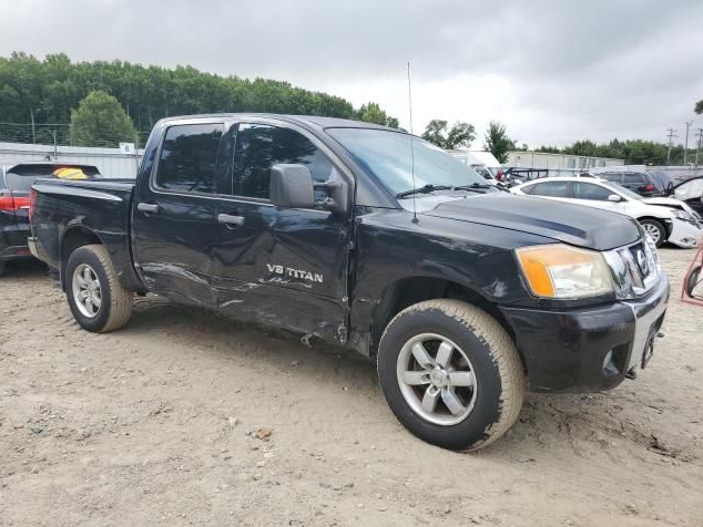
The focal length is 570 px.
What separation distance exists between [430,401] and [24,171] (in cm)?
698

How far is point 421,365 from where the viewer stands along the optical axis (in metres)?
3.12

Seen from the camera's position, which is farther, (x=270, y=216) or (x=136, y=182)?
(x=136, y=182)

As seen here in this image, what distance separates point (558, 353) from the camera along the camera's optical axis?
272 centimetres

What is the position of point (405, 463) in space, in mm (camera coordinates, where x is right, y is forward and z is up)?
(279, 2979, -1037)

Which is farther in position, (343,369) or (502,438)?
(343,369)

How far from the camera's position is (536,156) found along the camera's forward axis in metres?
53.4

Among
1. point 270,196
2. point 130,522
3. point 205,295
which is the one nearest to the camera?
point 130,522

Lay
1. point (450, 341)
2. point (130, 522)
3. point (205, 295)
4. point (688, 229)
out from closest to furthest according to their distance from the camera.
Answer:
point (130, 522) → point (450, 341) → point (205, 295) → point (688, 229)

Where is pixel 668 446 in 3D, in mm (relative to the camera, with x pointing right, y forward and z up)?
(1800, 3268, -1043)

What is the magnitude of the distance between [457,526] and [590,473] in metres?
0.91

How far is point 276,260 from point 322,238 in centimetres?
40

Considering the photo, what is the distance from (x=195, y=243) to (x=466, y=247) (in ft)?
6.82

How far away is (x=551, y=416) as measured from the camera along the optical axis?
11.8ft

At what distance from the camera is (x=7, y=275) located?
25.5 ft

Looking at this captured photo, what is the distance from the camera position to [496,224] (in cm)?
297

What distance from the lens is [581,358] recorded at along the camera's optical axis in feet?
8.86

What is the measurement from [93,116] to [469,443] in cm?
7416

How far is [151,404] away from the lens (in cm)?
366

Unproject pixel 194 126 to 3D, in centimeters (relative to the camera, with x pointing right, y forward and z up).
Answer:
(-118, 433, 103)

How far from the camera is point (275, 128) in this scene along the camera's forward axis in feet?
12.7

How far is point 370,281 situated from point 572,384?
1.18 metres

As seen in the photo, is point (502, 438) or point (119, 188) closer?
point (502, 438)
